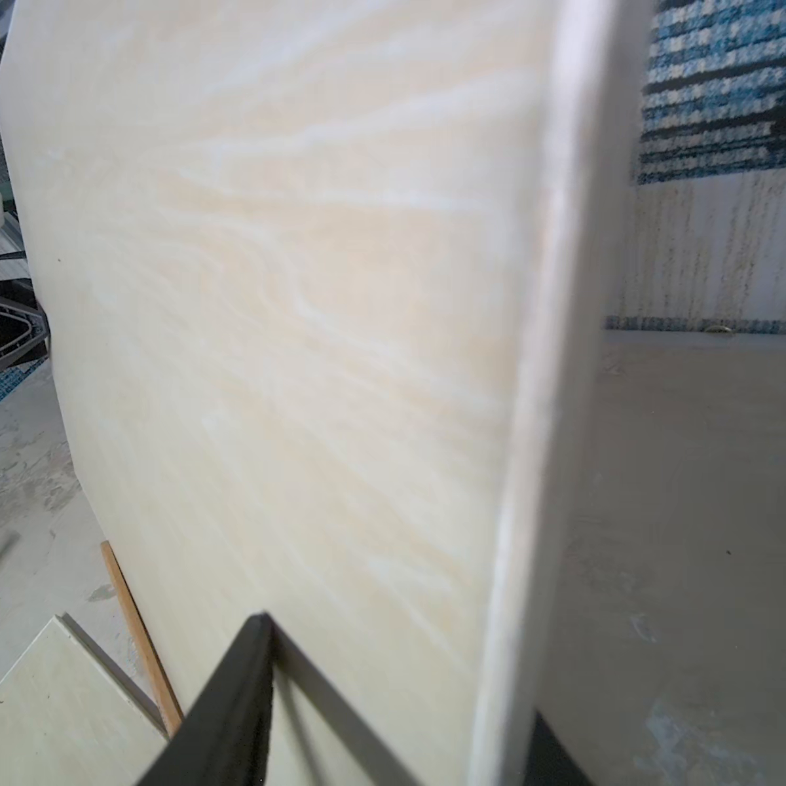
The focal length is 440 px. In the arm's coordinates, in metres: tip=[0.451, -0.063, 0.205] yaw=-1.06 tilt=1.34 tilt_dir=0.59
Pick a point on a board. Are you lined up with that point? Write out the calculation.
Board: at (318, 192)
Spot straight below the gripper: (364, 641)
Offset right in the image ≈ 0.021 m (as if seen from straight overhead; perspective puts the point's pixel left of the landing spot)
Offset up in the image ≈ 0.016 m
Image right, in the arm's axes = (cos(yaw), sin(yaw)) = (cos(-1.06), sin(-1.06)) = (0.489, -0.872)
Image up, in the arm's axes = (-sin(yaw), cos(yaw)) = (0.872, 0.489)
Move = offset right × image right + offset up × image up = 0.021 × (0.489, -0.872) + 0.016 × (0.872, 0.489) = (0.024, -0.010) m
Goal = tip + move = (0.451, -0.063) + (0.024, -0.010) = (0.475, -0.073) m
Distance to move = √(0.024² + (-0.010)²) = 0.026 m
Lined up (within 0.02 m)? 0.026 ≥ 0.02, so no
